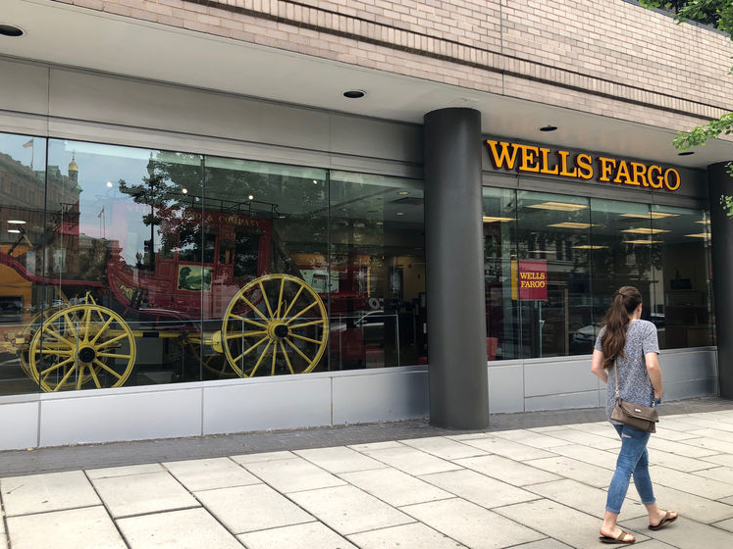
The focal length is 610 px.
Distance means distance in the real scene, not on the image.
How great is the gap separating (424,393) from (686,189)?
7.38 m

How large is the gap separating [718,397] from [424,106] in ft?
28.0

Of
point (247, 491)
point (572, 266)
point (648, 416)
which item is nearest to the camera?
point (648, 416)

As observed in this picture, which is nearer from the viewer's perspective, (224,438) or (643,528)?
(643,528)

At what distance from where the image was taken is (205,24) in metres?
6.19

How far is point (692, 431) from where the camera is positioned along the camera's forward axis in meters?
8.48

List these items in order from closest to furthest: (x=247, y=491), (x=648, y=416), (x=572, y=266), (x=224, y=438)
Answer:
(x=648, y=416) < (x=247, y=491) < (x=224, y=438) < (x=572, y=266)

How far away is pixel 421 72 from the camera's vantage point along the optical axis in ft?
24.7

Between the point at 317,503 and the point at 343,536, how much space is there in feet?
2.57

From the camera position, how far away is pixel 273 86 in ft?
25.5

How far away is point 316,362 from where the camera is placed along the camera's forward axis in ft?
28.2

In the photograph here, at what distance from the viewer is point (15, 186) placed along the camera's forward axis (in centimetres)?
687

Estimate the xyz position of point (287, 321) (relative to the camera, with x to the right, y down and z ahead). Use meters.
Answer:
(-1.10, 0.65, 8.52)

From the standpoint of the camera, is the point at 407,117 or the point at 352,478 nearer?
the point at 352,478

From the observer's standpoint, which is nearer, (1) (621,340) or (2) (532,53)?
(1) (621,340)

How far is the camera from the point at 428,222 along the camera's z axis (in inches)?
348

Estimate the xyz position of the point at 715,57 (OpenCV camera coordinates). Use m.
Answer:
(5.97, -3.71, 10.50)

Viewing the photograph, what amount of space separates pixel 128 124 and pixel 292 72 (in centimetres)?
211

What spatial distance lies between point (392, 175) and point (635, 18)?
452 centimetres

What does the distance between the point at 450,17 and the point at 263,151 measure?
299cm

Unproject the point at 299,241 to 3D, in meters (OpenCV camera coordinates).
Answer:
(-0.94, -0.46, 8.63)

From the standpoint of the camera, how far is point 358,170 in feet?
29.5

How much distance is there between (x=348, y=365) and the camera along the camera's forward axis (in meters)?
8.80
